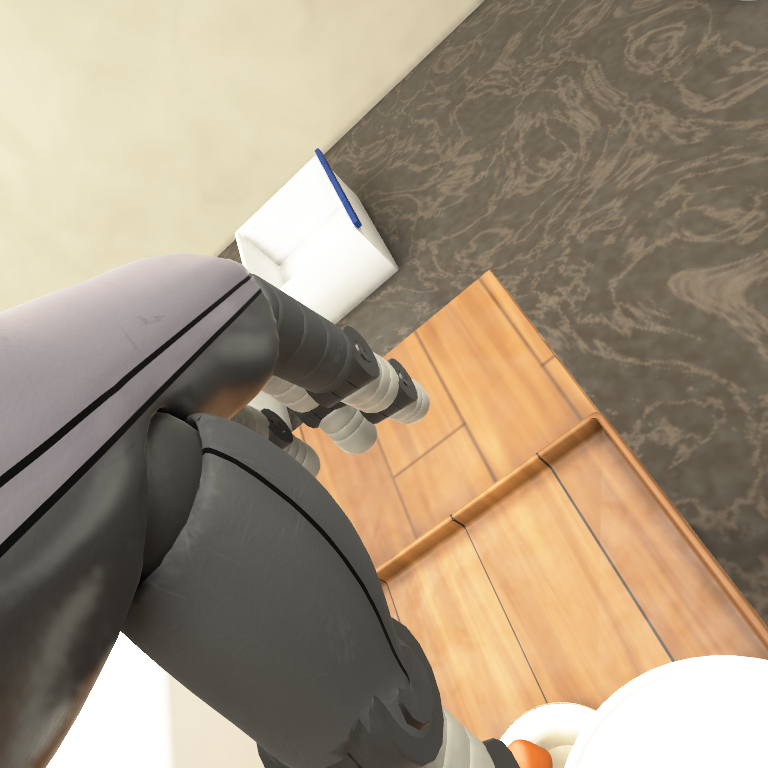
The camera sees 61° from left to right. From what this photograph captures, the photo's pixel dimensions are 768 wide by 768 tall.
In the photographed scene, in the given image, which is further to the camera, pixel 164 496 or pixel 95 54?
pixel 95 54

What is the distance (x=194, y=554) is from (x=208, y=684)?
0.060 feet

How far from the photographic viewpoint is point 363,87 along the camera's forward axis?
315.0cm

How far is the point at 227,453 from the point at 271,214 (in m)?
2.896

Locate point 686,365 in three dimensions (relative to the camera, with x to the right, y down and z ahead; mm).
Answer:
(744, -45, 1607)

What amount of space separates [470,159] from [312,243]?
80.3 centimetres

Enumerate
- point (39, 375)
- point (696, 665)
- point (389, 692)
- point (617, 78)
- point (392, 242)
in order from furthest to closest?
point (392, 242)
point (617, 78)
point (696, 665)
point (389, 692)
point (39, 375)

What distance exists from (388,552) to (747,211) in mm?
1454

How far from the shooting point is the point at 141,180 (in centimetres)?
313.5

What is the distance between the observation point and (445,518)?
2.435 ft

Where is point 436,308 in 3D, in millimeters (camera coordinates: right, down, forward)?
(181, -261, 2259)

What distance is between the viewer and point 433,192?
2.587 m

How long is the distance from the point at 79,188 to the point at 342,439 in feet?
10.949

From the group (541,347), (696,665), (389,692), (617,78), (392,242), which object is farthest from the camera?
(392,242)

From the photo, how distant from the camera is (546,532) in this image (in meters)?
0.687

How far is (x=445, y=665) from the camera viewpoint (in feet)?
2.253

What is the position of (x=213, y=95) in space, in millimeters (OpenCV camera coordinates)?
(-777, -1315, 2979)

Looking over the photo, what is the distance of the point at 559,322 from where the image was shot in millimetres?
1907

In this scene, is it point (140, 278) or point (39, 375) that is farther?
point (140, 278)

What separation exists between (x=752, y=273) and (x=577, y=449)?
1.194m

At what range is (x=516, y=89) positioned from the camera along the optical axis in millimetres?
2571

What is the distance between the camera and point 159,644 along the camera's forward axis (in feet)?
0.250

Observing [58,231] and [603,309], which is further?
[58,231]
